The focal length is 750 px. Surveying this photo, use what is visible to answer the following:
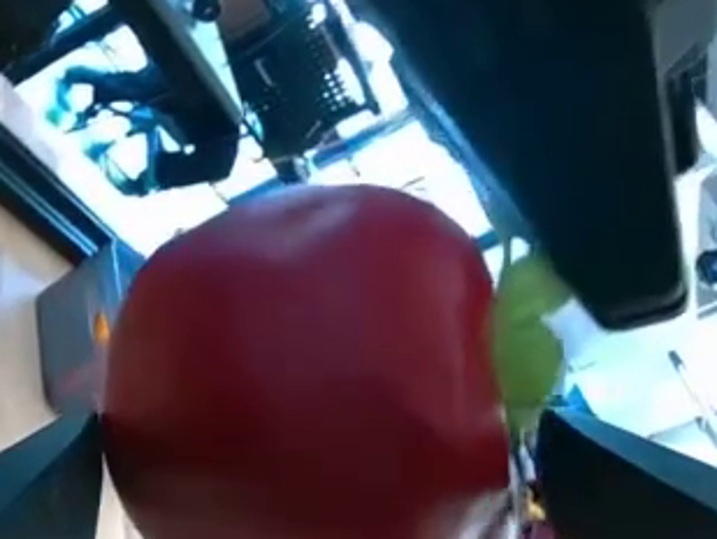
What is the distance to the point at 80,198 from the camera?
707mm

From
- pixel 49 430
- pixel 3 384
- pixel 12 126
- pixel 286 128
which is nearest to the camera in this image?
pixel 49 430

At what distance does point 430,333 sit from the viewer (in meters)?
0.10

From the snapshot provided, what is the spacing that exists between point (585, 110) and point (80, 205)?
0.66m

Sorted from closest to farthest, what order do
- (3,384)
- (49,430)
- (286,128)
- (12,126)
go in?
(49,430) → (3,384) → (12,126) → (286,128)

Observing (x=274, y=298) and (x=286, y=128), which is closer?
(x=274, y=298)

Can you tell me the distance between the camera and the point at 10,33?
1.577 feet

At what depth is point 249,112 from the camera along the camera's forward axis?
256.5cm

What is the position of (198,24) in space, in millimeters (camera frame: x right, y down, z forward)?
(-219, -331, 1022)

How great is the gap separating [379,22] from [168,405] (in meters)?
0.06

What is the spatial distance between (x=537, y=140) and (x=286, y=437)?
0.170 ft

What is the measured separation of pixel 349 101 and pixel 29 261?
2122 mm

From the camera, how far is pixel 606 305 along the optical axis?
0.10 meters

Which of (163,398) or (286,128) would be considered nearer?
(163,398)

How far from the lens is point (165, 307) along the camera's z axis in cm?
10.0

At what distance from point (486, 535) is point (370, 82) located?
2607mm

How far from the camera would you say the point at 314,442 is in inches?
3.65

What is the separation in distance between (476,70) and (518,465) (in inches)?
2.15

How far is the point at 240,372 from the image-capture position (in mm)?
94

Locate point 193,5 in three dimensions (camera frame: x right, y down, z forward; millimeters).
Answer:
(-224, -354, 1014)

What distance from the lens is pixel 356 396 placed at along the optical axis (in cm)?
9.3

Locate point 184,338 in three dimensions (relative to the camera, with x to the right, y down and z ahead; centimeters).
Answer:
(-2.3, 0.9, 9.7)

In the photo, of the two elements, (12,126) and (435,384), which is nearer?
(435,384)
